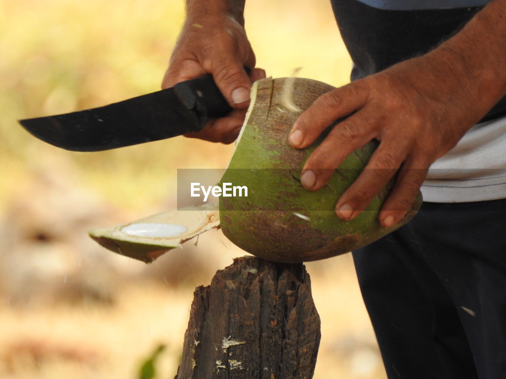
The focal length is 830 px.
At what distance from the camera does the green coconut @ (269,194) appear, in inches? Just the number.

26.4

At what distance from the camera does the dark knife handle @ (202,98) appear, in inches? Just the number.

29.3

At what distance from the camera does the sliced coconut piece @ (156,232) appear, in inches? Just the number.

30.4

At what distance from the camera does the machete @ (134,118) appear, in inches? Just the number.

29.4

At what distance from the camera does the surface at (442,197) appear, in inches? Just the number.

32.1

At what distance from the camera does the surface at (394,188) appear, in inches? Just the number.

26.5

